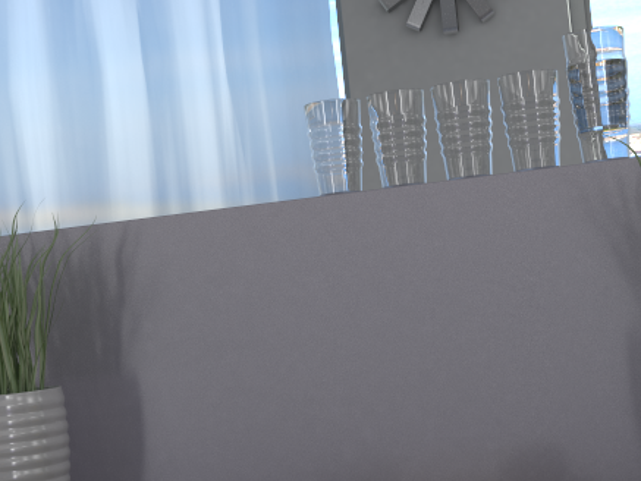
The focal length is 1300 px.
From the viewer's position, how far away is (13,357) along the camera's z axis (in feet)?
5.22

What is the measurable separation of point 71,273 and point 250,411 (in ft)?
0.98

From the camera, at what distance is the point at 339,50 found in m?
4.84

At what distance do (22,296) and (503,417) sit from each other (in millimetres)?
597

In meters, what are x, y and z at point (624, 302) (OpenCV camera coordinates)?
(0.35, 0.07, 1.52)

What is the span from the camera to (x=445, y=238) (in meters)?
1.57

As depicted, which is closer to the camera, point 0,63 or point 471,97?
point 471,97

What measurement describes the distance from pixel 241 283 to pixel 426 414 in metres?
0.28

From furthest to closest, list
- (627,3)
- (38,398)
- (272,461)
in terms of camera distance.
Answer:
(627,3), (272,461), (38,398)

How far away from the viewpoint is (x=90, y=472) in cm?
167

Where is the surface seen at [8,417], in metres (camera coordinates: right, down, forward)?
(-0.36, 0.21, 1.49)

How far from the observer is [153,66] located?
15.6ft

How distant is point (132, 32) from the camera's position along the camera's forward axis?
15.6 ft

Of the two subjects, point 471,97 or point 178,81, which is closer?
point 471,97

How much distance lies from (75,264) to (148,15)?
10.6 feet

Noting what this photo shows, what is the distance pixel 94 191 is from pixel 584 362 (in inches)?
138

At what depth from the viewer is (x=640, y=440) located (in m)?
1.52

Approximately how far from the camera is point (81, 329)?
167 centimetres

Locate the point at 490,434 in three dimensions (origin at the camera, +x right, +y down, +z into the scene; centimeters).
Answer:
(20, 23, 155)

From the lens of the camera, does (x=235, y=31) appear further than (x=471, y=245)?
Yes

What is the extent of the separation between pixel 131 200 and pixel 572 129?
63.1 inches

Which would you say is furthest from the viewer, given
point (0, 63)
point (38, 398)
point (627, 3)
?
point (0, 63)

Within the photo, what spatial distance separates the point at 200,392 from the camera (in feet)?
5.36
